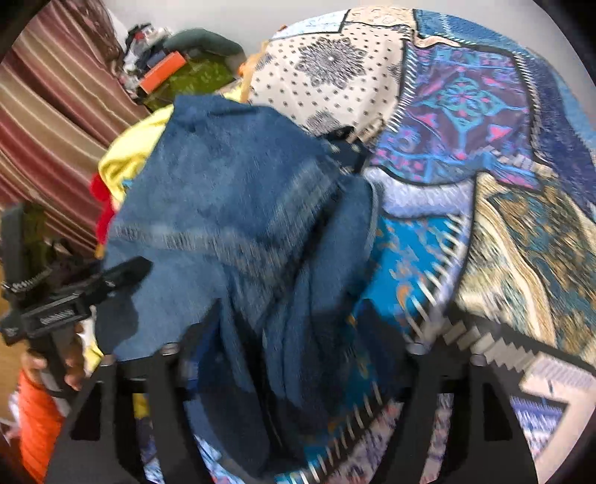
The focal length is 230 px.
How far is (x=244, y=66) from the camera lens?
10.63 inches

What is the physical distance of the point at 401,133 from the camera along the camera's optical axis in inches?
7.37

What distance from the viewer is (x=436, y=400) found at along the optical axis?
0.046 meters

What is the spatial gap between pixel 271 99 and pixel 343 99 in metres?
0.095

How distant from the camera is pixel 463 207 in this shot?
0.124m

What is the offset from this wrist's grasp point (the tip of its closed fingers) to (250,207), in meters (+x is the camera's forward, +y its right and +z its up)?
(0.001, -0.024, 0.059)

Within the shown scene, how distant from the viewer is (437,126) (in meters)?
0.169

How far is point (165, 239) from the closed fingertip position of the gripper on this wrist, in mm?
93

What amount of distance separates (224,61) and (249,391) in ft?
5.156

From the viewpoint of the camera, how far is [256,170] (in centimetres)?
13.6

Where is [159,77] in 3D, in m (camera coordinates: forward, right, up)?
(0.804, -0.679, 0.877)

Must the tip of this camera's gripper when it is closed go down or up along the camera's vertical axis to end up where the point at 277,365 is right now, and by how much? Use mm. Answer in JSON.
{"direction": "down", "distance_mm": 23}

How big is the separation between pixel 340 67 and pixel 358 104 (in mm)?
61

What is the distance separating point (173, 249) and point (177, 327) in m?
0.050

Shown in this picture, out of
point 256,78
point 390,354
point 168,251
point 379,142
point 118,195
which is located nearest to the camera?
point 390,354

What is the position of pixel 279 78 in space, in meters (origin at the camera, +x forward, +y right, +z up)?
(0.249, -0.015, 0.227)

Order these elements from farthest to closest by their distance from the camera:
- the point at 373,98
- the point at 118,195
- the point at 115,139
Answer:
the point at 115,139 > the point at 118,195 > the point at 373,98

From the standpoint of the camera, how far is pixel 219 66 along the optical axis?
3.337 feet

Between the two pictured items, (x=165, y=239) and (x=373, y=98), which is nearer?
(x=165, y=239)

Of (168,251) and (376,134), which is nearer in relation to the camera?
(168,251)

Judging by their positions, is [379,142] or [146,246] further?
[379,142]

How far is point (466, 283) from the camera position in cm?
9.3

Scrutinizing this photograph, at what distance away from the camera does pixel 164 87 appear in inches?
35.41

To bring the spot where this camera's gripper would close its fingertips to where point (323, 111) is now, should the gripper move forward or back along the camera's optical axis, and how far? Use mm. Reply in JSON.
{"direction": "forward", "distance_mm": 122}

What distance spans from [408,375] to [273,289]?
0.079m

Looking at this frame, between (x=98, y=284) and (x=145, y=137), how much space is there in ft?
0.771

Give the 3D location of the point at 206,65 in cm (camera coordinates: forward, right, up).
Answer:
(95.0, -48.3, 104.1)
